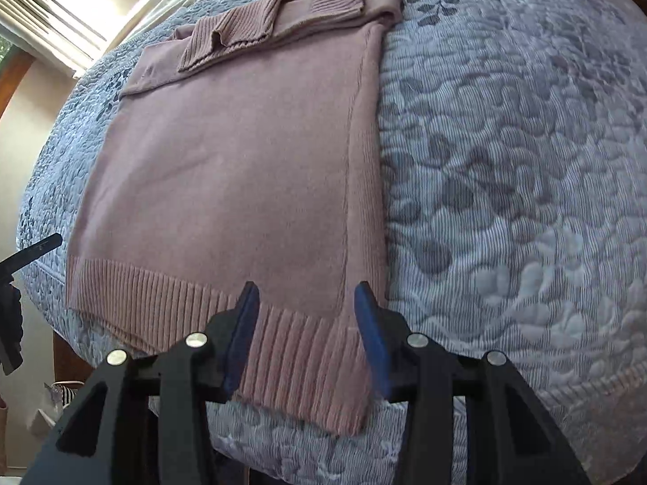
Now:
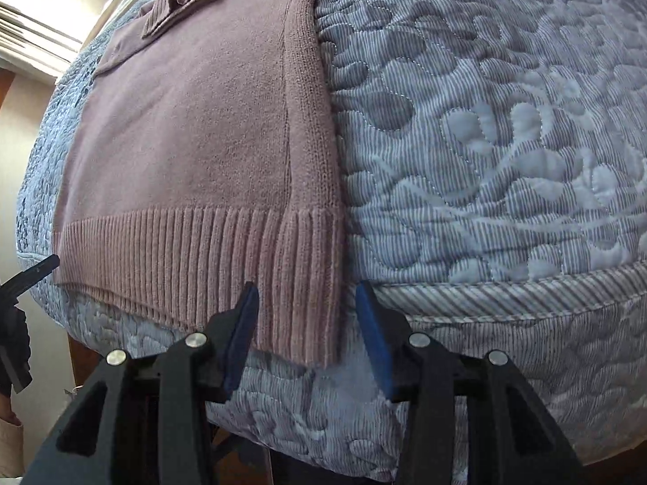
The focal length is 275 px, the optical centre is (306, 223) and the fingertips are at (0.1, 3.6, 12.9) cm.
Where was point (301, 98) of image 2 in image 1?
[363, 233]
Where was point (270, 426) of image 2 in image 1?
[295, 468]
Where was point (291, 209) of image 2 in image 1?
[341, 323]
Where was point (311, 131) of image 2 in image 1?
[367, 266]
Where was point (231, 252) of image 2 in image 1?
[283, 345]
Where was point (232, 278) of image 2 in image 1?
[282, 367]
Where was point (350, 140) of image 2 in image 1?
[396, 273]
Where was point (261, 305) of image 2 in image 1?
[305, 386]
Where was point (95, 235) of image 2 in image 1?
[125, 282]
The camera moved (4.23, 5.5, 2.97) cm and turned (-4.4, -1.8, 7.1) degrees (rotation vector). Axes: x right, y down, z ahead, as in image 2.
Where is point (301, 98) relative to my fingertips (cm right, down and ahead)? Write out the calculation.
In image 1: (363, 233)
Lens distortion: too large to triangulate
Estimated depth ≈ 13.9 cm
Right of the camera ≈ -0.3 cm
Down from the camera ≈ -6.8 cm
Offset = (right, down, depth) − fingertips = (-0.3, -6.8, 13.9) − (0.1, 3.6, 12.9) = (-0.4, -10.4, 1.0) cm
Between the fingers? no
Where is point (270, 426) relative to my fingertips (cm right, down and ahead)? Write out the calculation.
In image 1: (295, 468)
Lens distortion: too large to triangulate
Estimated depth ≈ 13.7 cm
Right of the camera ≈ -2.3 cm
Down from the camera ≈ 12.9 cm
Offset = (right, down, depth) − fingertips = (-2.3, 12.9, 13.7) − (0.1, 3.6, 12.9) = (-2.4, 9.3, 0.8) cm
Between the fingers? no
